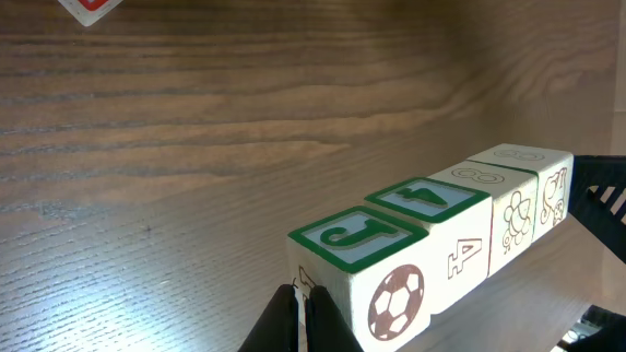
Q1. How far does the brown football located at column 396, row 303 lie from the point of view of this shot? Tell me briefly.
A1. About 0.093 metres.

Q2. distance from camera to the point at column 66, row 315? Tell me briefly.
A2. 0.185 metres from the camera.

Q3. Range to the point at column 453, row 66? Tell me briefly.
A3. Estimated at 0.361 metres.

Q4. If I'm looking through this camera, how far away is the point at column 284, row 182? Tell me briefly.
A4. The point at column 284, row 182 sits about 0.258 metres away.

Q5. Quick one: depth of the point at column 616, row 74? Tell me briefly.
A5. Close to 0.648 metres.

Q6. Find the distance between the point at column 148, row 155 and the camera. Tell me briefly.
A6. About 0.201 metres from the camera.

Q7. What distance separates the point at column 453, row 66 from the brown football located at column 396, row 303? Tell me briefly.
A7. I get 0.327 metres.

